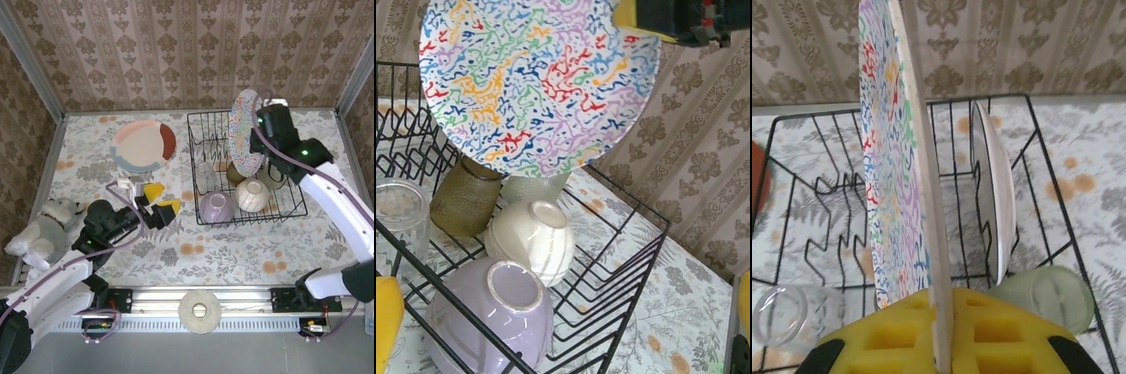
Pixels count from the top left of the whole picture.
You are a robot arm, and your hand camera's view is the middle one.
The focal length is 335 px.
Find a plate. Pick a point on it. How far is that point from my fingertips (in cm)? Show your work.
Where the fingertips would meet: pixel (568, 290), depth ~ 9.4 cm
Plate: pixel (533, 64), depth ~ 34.2 cm
Forward = object depth - fingertip depth = 34.2 - 9.4 = 24.8 cm
Right of the fingertips ~ -3.1 cm
Down from the fingertips ~ -14.1 cm
Total distance = sqrt(forward**2 + right**2 + down**2) = sqrt(24.8**2 + (-3.1)**2 + (-14.1)**2) = 28.7 cm
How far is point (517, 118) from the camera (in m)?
0.351
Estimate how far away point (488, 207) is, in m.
0.383
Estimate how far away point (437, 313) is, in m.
0.267
